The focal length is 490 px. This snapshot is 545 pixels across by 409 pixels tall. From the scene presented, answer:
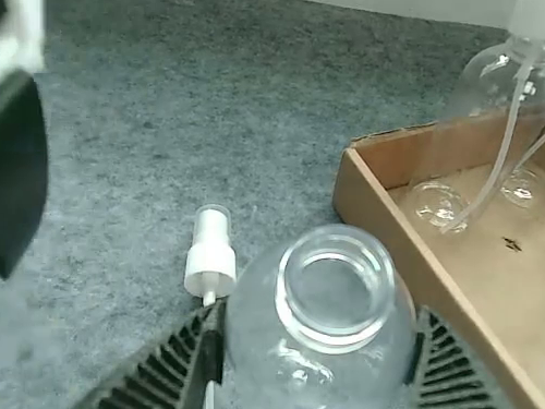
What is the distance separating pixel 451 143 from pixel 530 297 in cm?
8.5

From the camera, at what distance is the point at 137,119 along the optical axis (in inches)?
11.67

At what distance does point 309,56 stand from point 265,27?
0.150 ft

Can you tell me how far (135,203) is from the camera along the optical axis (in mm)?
253

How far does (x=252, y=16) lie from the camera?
0.391m

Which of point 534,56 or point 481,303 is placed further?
point 481,303

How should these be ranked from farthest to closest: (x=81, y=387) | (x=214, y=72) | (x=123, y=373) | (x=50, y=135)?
1. (x=214, y=72)
2. (x=50, y=135)
3. (x=81, y=387)
4. (x=123, y=373)

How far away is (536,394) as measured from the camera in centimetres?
16.4

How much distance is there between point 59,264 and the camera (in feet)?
0.736

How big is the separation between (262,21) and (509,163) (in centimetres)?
23.3

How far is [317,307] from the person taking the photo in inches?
4.15

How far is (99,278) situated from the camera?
22.2 centimetres

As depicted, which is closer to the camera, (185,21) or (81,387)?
(81,387)

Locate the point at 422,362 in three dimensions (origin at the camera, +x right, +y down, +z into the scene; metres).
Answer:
(0.031, 0.033, 0.101)

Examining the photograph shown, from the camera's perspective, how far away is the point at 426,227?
0.264 metres

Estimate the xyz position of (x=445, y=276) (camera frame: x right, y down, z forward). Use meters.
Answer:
(0.068, 0.028, 0.192)

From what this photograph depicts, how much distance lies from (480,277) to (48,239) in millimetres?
211

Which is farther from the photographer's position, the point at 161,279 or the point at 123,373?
the point at 161,279

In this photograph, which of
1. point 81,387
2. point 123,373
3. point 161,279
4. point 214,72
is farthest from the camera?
point 214,72

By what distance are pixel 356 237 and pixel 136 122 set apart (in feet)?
0.706

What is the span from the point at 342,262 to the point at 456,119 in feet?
0.472

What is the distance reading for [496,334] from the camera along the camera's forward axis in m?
0.225

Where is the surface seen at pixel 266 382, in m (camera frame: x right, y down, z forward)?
(-0.001, 0.040, 0.110)
